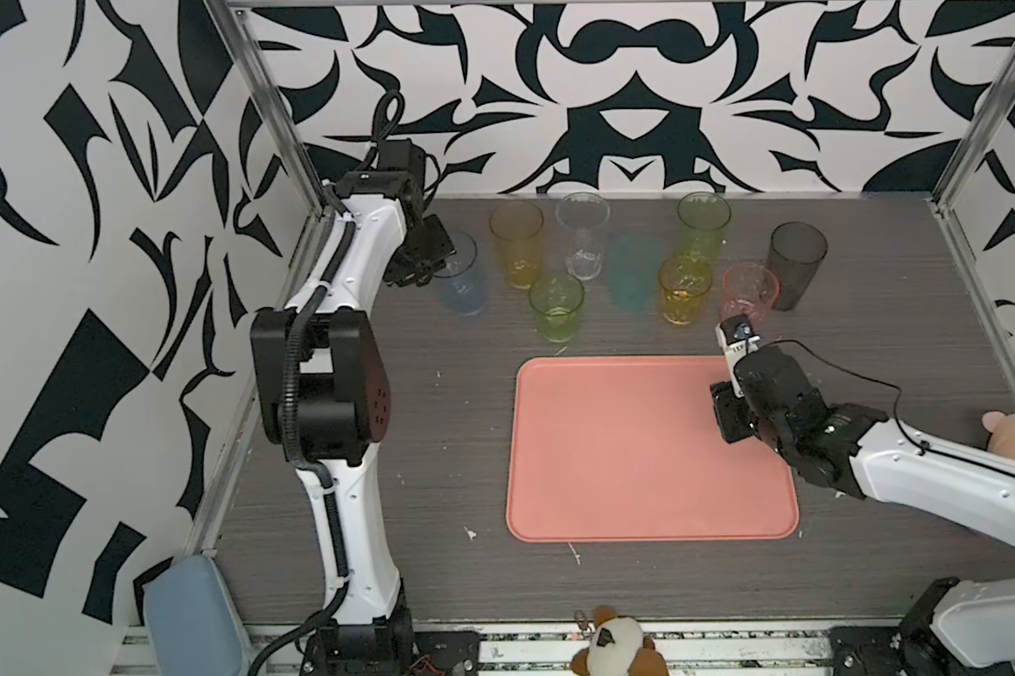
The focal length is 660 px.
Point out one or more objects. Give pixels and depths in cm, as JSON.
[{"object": "orange translucent glass", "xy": [518, 223], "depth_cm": 101.6}, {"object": "pink rectangular tray", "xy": [637, 456], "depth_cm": 91.3}, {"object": "clear glass", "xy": [583, 216], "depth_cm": 103.8}, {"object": "pink glass", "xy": [752, 289], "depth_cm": 105.0}, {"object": "teal translucent glass", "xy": [631, 259], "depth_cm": 104.3}, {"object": "yellow glass", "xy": [686, 283], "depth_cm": 107.8}]
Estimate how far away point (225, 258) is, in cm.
99.9
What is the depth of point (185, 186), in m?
0.902
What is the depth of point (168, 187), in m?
0.872
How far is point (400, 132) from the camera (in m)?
1.201
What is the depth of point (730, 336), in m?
0.795
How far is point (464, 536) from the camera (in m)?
0.854
